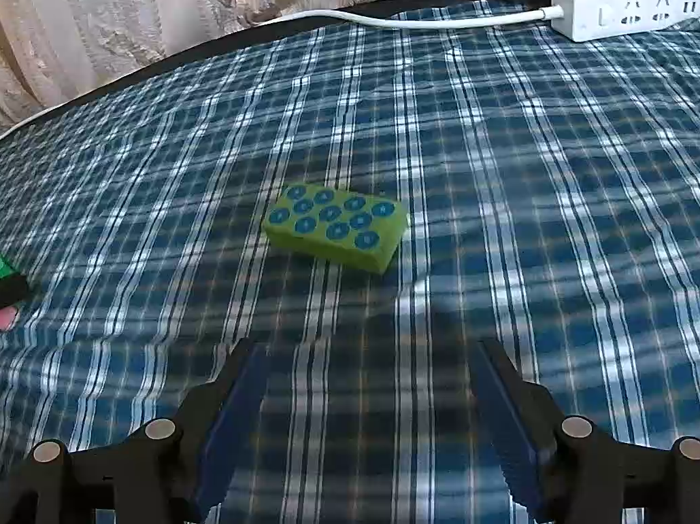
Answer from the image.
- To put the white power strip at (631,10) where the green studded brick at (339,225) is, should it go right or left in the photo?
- Left.
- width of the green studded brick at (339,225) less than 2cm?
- No.
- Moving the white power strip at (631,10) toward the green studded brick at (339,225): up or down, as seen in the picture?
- Down.
